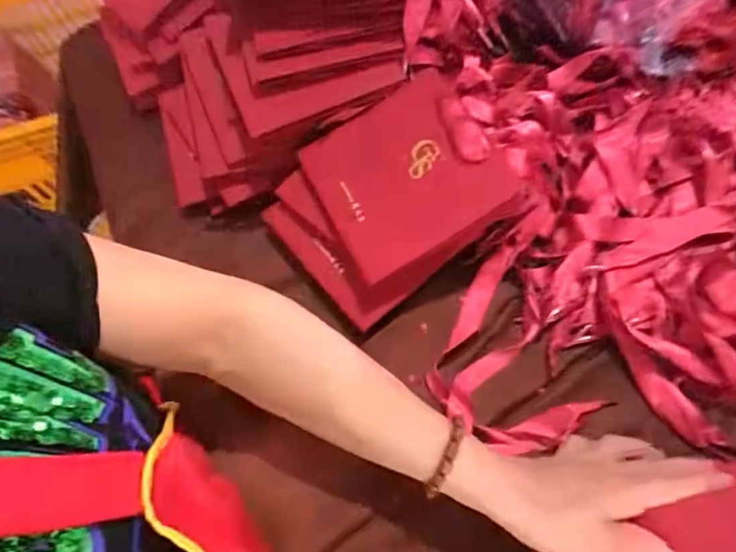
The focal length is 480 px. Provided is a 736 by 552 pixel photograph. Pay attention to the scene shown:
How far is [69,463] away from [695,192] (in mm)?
494

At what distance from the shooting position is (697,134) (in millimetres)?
429

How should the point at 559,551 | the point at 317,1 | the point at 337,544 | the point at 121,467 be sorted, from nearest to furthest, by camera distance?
the point at 121,467
the point at 559,551
the point at 337,544
the point at 317,1

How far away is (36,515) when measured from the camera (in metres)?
0.176

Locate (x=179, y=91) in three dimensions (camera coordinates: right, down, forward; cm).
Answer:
(-18.2, -17.9, 47.9)

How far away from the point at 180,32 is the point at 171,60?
28 millimetres

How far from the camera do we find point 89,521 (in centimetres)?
19.0

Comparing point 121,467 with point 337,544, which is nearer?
point 121,467

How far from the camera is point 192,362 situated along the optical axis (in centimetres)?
28.9

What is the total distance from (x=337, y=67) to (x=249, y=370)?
268 mm

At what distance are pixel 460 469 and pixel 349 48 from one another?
0.341m

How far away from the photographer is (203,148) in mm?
463

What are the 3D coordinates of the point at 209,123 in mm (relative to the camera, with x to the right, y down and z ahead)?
(-145, -140, 451)

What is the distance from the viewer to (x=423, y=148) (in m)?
0.381

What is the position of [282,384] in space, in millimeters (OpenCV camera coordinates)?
(-51, 66, 296)

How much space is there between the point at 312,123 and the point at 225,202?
4.60 inches

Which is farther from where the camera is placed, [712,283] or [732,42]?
[732,42]

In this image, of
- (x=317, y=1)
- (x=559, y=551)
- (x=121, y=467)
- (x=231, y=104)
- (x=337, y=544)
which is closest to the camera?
(x=121, y=467)

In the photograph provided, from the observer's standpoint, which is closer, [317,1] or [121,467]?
[121,467]

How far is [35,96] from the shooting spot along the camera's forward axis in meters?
1.012

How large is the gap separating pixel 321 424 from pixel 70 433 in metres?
0.142

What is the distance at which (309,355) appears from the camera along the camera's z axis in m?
0.286

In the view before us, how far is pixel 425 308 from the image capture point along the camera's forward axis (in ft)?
1.380
